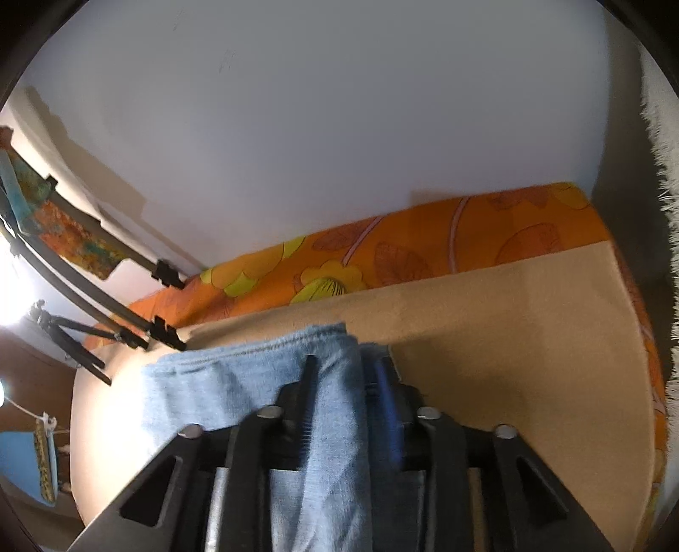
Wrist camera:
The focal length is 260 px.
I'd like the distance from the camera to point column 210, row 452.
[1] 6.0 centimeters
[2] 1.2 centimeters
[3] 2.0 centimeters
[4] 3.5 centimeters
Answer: [1] 6.0 centimeters
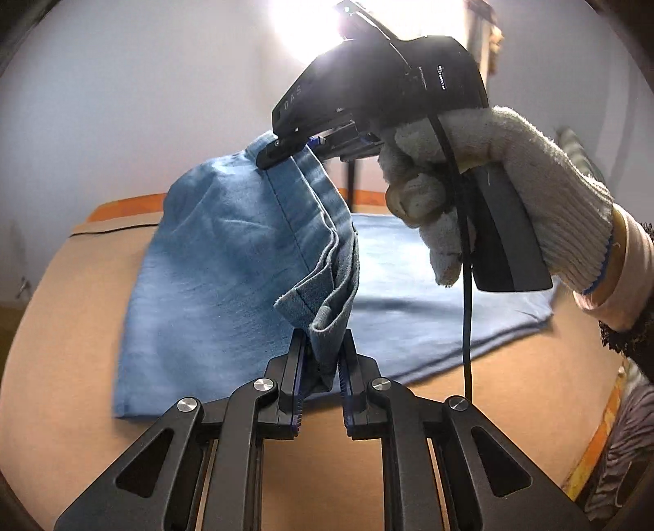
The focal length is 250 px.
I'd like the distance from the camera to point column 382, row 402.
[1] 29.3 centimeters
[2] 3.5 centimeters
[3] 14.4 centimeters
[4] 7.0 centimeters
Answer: [4] 7.0 centimeters
